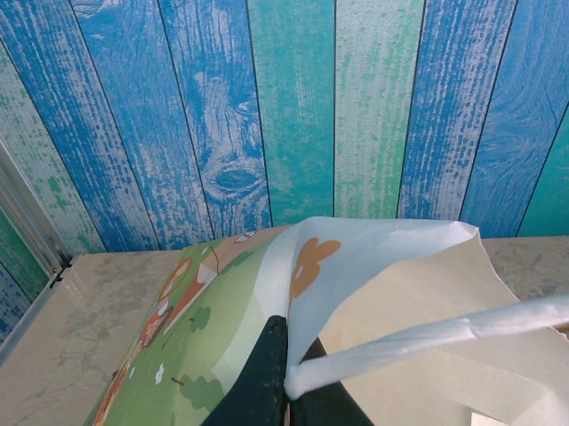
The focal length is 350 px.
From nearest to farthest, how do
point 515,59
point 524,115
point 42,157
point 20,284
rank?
1. point 515,59
2. point 524,115
3. point 42,157
4. point 20,284

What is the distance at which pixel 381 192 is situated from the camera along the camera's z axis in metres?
0.503

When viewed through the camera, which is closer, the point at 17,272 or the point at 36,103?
the point at 36,103

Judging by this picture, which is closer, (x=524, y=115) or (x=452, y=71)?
(x=452, y=71)

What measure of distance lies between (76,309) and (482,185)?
593mm

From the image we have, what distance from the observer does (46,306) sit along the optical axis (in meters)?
0.479

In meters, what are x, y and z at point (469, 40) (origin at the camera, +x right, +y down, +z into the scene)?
(0.205, -0.194, 0.384)

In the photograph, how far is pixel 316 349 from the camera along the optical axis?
0.073m

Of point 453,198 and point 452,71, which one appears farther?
point 453,198

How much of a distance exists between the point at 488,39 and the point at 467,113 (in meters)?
0.084

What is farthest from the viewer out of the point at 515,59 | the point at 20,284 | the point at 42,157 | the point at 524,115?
the point at 20,284

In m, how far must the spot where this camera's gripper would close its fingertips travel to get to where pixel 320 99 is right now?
0.378

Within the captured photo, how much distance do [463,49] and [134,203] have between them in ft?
1.589

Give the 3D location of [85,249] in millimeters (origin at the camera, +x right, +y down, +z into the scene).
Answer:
(-338, 62, 582)

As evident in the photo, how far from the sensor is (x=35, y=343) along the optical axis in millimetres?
432

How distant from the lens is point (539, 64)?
395 mm

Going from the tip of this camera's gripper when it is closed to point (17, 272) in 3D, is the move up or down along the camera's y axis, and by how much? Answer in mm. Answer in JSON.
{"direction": "down", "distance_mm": 55}

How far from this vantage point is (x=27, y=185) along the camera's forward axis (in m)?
0.504

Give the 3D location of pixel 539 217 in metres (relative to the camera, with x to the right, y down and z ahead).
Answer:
(0.380, 0.007, 0.516)

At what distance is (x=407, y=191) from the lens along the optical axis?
0.500m

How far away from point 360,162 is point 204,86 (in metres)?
0.226

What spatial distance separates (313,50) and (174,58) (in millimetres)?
162

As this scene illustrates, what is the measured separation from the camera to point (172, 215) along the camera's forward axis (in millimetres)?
537

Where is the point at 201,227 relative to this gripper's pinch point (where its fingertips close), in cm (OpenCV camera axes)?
(-13.5, -1.1, 45.4)

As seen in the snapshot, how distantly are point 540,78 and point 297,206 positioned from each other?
34.0 centimetres

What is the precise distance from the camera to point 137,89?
42.6cm

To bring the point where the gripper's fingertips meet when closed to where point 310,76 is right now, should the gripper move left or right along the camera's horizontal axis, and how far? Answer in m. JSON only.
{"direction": "right", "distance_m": 0.029}
